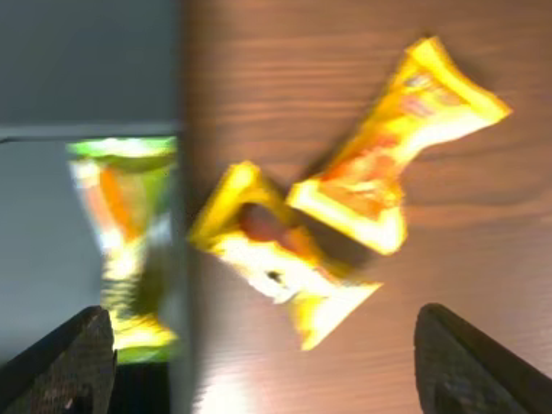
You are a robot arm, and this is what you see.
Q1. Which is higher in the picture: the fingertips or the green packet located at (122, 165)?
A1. the green packet located at (122, 165)

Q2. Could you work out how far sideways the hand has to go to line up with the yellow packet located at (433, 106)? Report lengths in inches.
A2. 3.8 to the right

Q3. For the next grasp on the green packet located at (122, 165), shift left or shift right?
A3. left

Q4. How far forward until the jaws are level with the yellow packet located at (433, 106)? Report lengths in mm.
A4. 183

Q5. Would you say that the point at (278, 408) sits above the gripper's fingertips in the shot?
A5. no

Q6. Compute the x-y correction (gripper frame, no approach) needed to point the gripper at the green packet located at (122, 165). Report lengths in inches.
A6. 3.0 to the left, 1.4 down

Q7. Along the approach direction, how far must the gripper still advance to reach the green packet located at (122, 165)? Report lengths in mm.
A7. 166

